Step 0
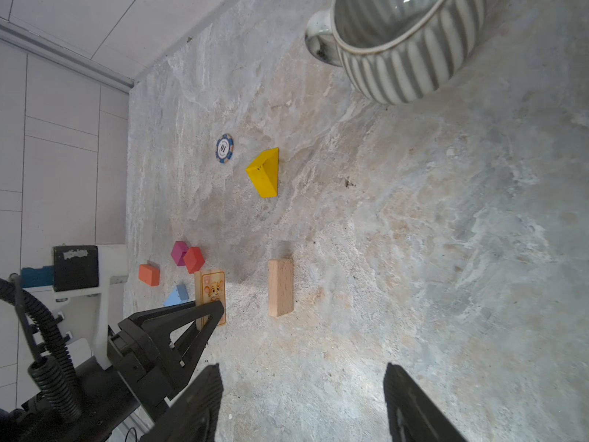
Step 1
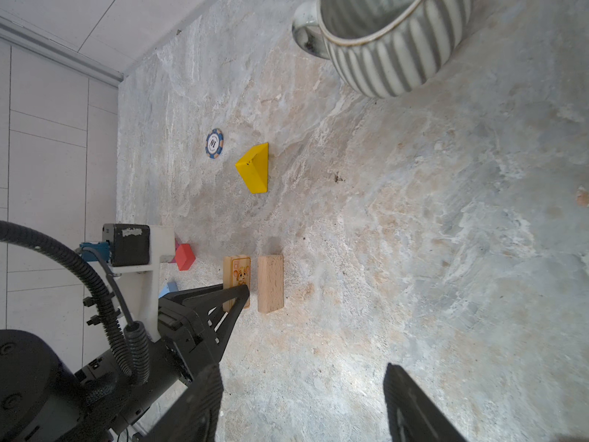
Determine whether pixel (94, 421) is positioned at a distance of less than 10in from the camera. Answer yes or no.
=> yes
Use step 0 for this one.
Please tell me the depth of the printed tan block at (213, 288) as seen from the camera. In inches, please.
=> 10.7
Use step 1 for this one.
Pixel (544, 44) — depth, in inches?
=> 6.7
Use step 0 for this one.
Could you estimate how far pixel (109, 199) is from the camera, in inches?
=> 25.6
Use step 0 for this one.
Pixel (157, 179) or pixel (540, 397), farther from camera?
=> pixel (157, 179)
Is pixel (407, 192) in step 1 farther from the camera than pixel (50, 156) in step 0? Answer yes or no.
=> no
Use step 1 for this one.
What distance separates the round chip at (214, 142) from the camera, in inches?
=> 15.1
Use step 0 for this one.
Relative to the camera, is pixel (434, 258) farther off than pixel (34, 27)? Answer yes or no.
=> no
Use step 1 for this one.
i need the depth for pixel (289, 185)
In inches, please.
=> 11.7
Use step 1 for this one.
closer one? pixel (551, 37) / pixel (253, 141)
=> pixel (551, 37)
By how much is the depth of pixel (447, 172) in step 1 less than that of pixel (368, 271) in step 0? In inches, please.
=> 1.6
